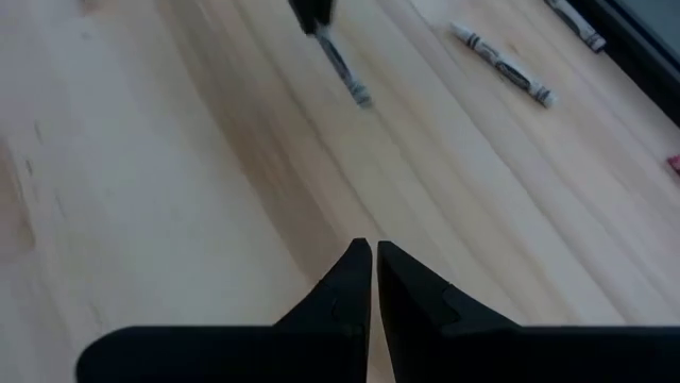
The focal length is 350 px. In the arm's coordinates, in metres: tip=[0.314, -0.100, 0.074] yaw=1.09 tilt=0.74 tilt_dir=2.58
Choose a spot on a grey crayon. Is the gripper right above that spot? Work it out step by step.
Grey crayon: at (542, 94)
Spot straight below the gripper: (353, 285)
Offset right in the picture ≈ 0.128 m
Offset up in the picture ≈ 0.126 m
Picture right, in the arm's axes = (cos(yaw), sin(yaw)) = (cos(1.09), sin(1.09)) = (0.462, 0.887)
Picture up, in the arm's axes = (-sin(yaw), cos(yaw)) = (-0.887, 0.462)
Move = offset right × picture right + offset up × picture up = 0.128 × (0.462, 0.887) + 0.126 × (-0.887, 0.462) = (-0.053, 0.172) m
New position = tip + move = (0.314, -0.100) + (-0.053, 0.172) = (0.261, 0.072) m
Distance to move = √((-0.053)² + 0.172²) = 0.180 m
Lined up (within 0.02 m)? 0.180 ≥ 0.02, so no
